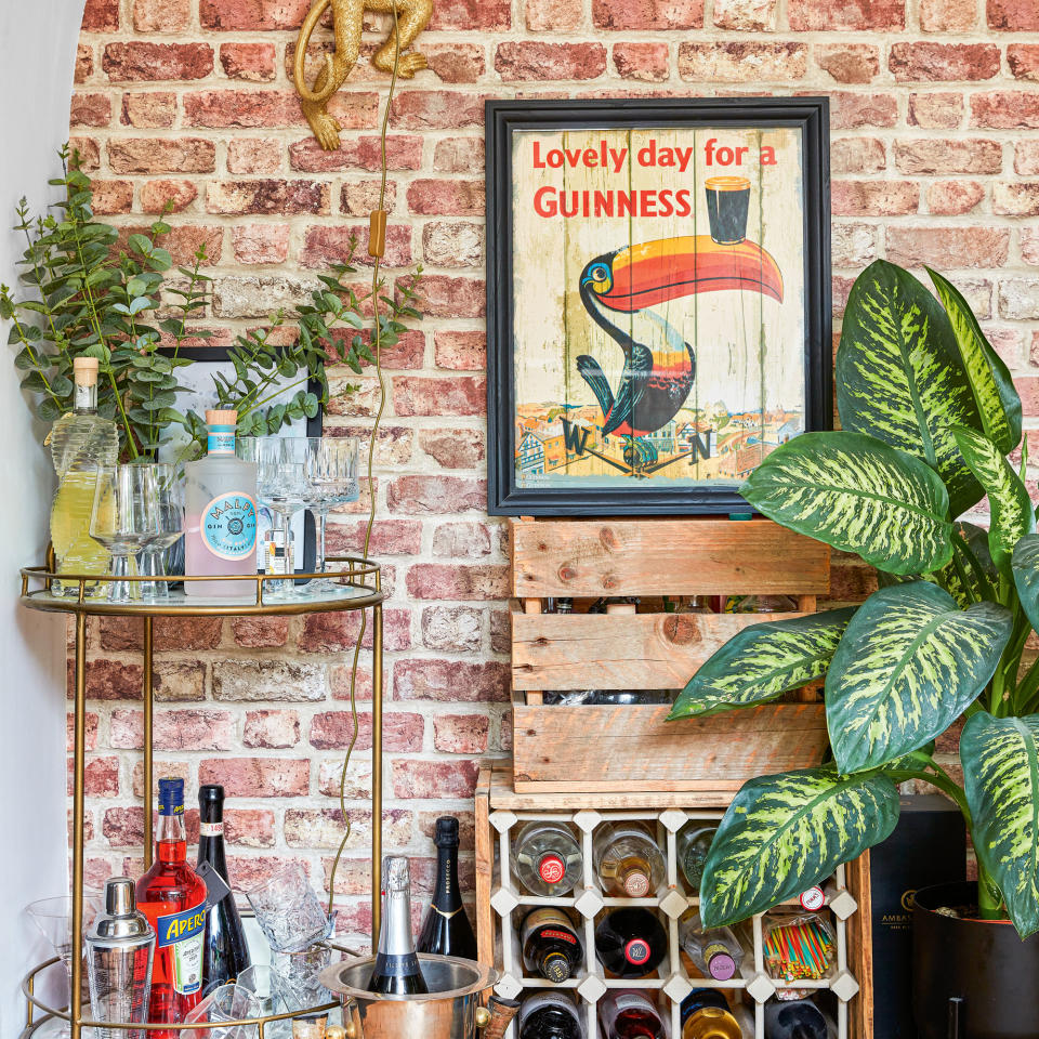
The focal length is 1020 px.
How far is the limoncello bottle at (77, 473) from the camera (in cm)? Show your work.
Endpoints: (76, 358), (76, 596)
Physical span ≈ 32.7 cm
Span in the image = 596 - 358 = 238 px
Distance from the camera = focal length * physical span / span in the image = 1020 * 32.7 / 238 = 140.1 cm
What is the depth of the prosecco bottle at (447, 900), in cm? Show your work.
Endpoints: (456, 818), (437, 954)
Physical span ≈ 21.0 cm
Span in the image = sqrt((456 - 437)^2 + (954 - 818)^2) = 137 px
Distance from the camera = focal length * physical span / span in the image = 1020 * 21.0 / 137 = 156.4 cm
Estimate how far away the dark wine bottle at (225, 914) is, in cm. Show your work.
Endpoints: (217, 783), (227, 982)
Physical span ≈ 29.2 cm
Span in the image = sqrt((227 - 217)^2 + (982 - 783)^2) = 199 px
Distance from the camera = focal length * physical span / span in the image = 1020 * 29.2 / 199 = 149.7 cm
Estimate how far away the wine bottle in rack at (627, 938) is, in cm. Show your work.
Endpoints: (595, 941), (667, 941)
Physical span ≈ 10.5 cm
Span in the image = 667 - 595 = 72 px
Distance from the camera = focal length * physical span / span in the image = 1020 * 10.5 / 72 = 148.8 cm
